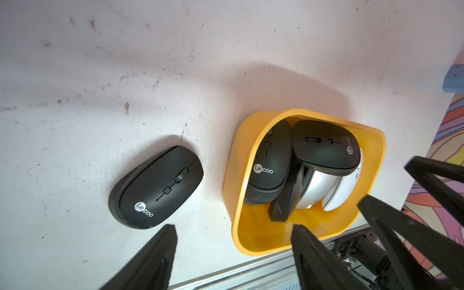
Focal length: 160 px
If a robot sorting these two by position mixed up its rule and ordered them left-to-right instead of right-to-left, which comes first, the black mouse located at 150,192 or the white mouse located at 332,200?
The black mouse.
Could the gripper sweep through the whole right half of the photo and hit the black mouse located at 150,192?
No.
